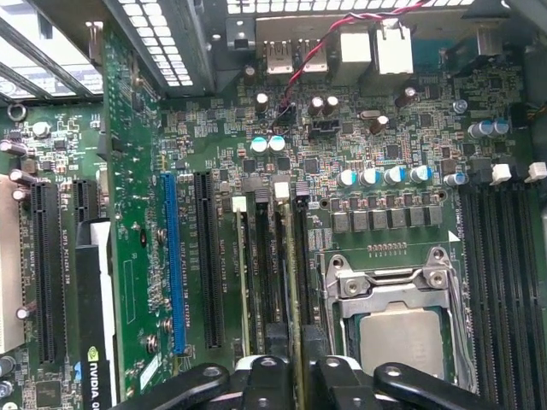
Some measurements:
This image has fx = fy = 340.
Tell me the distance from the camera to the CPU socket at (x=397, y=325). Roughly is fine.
176 mm
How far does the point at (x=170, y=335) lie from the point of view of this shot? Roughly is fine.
160 mm
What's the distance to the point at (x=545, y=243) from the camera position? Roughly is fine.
191 mm
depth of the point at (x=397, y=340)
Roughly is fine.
175 mm
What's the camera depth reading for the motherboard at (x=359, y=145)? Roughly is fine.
186 mm
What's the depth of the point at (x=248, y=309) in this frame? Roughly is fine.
173 mm
